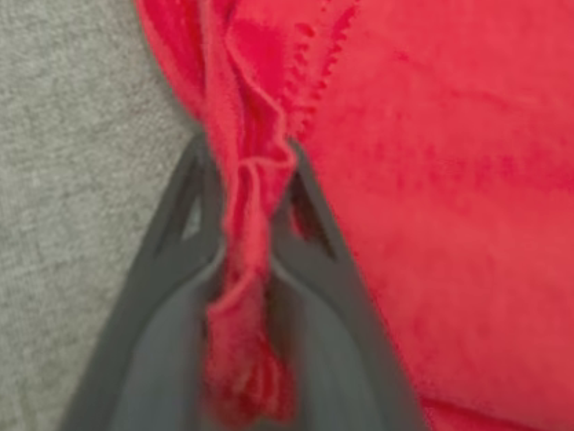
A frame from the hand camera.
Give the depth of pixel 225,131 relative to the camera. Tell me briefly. Roughly 91 mm from the viewpoint.
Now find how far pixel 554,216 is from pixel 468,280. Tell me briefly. About 16 mm, straight-line.
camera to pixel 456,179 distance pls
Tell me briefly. About 96 mm.
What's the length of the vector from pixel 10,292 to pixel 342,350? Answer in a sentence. They're about 46 mm apart.
